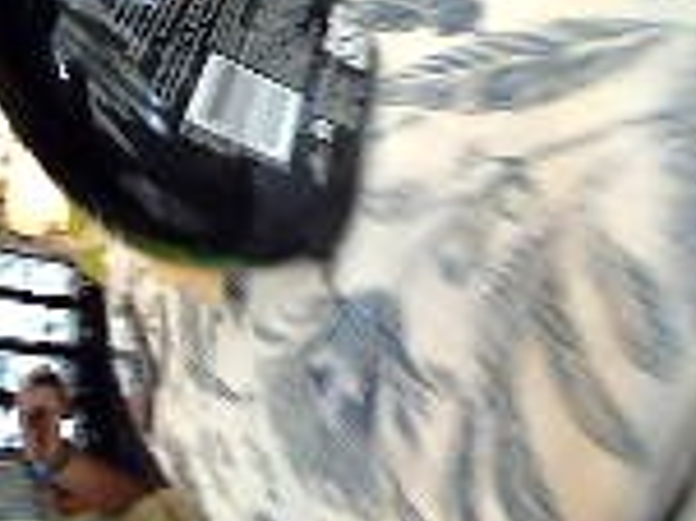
Which is further into the scene, the point at column 458, row 417 or the point at column 449, row 11? Tell me briefly.
Answer:
The more distant is the point at column 449, row 11.
If you measured from the camera, would the point at column 352, row 278 or the point at column 679, row 126 be closer? Tell me briefly.
Answer:
The point at column 679, row 126, it seems.
Distance of the point at column 573, row 16 from the lens? Give it in millimetres. Tell me briefly.
Answer:
The camera is 78 mm from the point at column 573, row 16.
The point at column 389, row 348 is how far from the camera? Give it in millimetres. Tell me briefly.
Answer:
It's roughly 105 mm from the lens.
distance camera the point at column 624, row 251
Give it in millimetres. Tell me briefly.
Answer:
About 63 mm.
Can you measure the point at column 352, row 278 to the point at column 458, row 417? Give it in millimetres. Tell me briefly.
Answer:
Around 56 mm, point to point.
Measure the straight-line distance from the point at column 679, row 126 to the point at column 573, row 16. Give it in millimetres. Tell me briefly.
Answer:
Somewhere around 52 mm.
